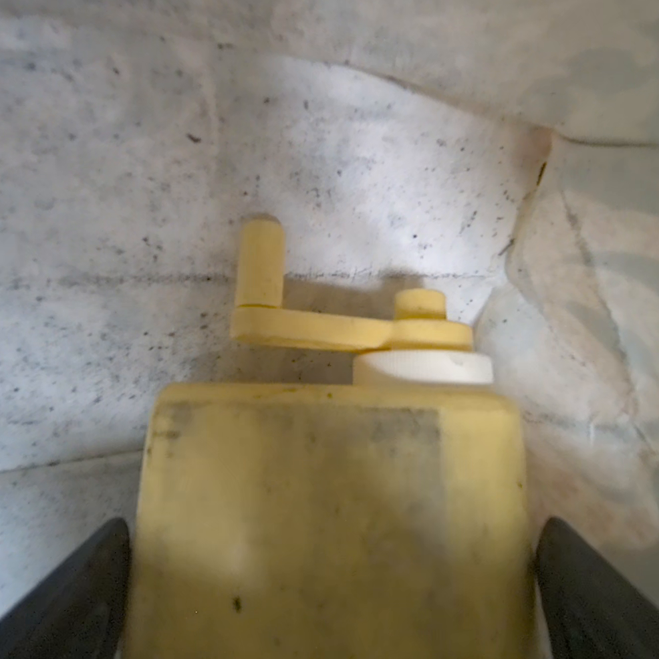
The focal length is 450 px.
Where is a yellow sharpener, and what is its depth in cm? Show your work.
Location: (331, 541)
Edge pixels: (144, 462), (523, 462)
Size in pixels = 523 - 144 = 379 px
Real size: about 7.9 cm
Depth = focal length * real size / size in pixels = 450 * 7.9 / 379 = 9.4 cm
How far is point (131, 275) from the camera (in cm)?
11.7
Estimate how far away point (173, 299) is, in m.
0.121
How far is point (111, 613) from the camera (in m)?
0.089
